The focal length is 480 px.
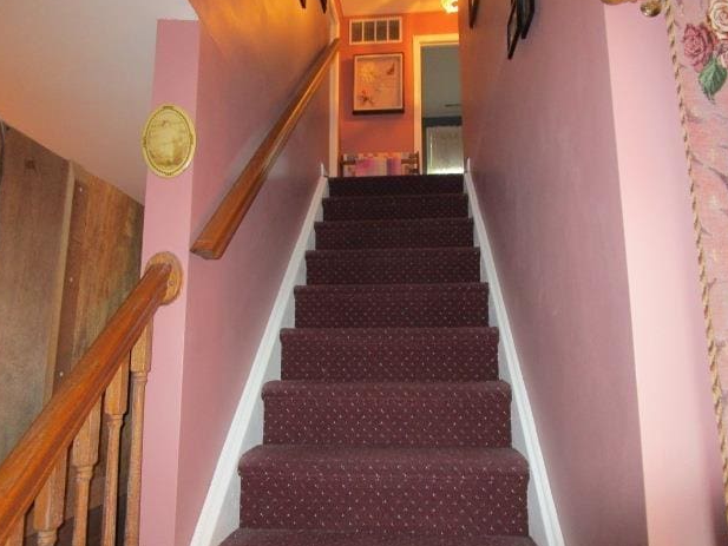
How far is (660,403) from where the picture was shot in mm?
790

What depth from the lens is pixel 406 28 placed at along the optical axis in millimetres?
4915

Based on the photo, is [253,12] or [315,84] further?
[315,84]

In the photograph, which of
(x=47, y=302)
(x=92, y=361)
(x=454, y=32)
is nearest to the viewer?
(x=92, y=361)

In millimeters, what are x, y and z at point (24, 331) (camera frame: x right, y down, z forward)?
(-1109, 192, 1577)

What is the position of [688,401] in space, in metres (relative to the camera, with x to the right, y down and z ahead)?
(0.53, 0.21, 0.79)

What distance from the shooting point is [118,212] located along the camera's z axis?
2011 millimetres

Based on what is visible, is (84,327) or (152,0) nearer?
(152,0)

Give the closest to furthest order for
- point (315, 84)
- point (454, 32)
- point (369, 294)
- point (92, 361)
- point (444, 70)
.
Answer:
point (92, 361), point (369, 294), point (315, 84), point (454, 32), point (444, 70)

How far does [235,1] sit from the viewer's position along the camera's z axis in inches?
62.1

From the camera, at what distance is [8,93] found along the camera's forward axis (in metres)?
1.57

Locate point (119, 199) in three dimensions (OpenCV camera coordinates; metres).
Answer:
(-1.03, -0.31, 2.04)

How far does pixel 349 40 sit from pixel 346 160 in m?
1.31

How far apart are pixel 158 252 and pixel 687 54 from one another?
117cm

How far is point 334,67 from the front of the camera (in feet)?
13.5

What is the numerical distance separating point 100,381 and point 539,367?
44.5 inches

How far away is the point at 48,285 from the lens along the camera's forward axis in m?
1.62

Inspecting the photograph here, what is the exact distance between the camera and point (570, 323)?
3.71 feet

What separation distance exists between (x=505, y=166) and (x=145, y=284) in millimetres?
1407

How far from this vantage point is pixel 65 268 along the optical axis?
1677 mm

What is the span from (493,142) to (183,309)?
1601mm

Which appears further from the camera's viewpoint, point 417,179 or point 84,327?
point 417,179

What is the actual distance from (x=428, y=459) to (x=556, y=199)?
0.83 m
